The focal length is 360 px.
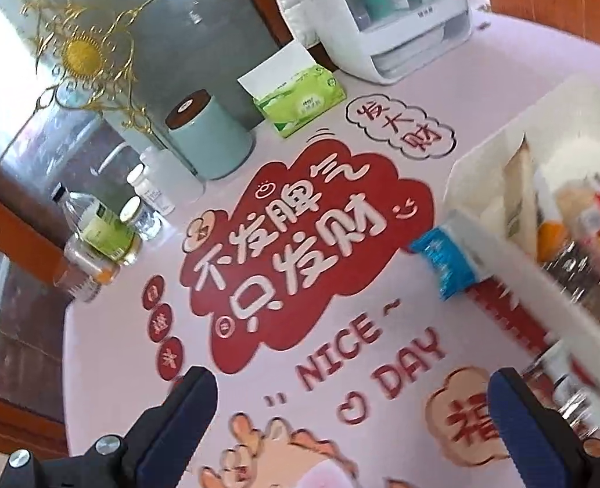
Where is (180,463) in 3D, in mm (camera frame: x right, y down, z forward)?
(-35, 58, 80)

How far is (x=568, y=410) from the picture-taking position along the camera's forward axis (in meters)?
0.191

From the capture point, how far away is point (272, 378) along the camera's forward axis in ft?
1.156

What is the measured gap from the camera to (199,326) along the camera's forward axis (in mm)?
444

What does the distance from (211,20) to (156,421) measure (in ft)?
2.165

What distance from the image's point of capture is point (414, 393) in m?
0.277

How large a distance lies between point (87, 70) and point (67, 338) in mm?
521

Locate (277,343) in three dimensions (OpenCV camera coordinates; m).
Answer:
(-0.026, 0.106, 0.373)

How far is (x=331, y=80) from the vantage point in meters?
0.546

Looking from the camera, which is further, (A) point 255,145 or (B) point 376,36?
(A) point 255,145

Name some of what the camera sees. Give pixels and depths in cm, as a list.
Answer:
- printed tablecloth [291, 461]: 29.2 cm

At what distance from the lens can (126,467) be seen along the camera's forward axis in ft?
0.208

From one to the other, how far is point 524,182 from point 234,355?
0.346 metres

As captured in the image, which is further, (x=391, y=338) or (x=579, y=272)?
(x=391, y=338)

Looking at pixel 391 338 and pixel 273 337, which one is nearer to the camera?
pixel 391 338

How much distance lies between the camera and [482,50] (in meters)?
0.501

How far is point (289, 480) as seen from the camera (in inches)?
11.09

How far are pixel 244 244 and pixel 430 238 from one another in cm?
25.2
